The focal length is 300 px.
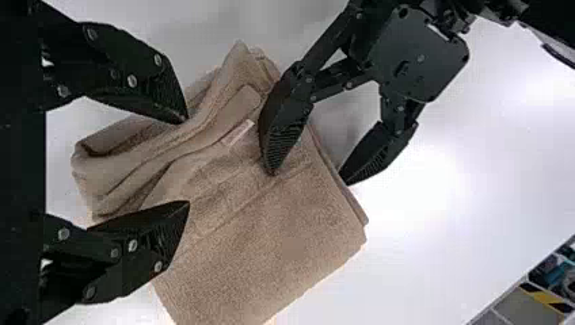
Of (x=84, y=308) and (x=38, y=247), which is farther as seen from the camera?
(x=84, y=308)

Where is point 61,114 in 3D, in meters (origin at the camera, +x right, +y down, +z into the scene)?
(-0.164, -0.033, 0.208)

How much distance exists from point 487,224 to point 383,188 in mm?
216

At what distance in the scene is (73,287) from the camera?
11.9 cm

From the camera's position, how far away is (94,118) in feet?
0.71

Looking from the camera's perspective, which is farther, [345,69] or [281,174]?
[281,174]

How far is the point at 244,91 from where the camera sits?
0.783ft

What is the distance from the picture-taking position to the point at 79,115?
21.2 cm

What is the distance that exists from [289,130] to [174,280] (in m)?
0.15

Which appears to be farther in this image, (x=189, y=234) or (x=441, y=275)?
(x=441, y=275)

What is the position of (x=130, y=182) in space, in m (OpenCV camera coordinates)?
(-0.118, 0.015, 0.216)

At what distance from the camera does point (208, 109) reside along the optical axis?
0.23 metres

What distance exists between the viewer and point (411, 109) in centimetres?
25.7

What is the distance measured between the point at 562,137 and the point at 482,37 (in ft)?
0.81

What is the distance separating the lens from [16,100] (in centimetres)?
9.1

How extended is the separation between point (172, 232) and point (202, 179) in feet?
0.22

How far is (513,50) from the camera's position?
36.1cm

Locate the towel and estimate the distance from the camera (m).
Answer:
(271, 237), 0.259 m
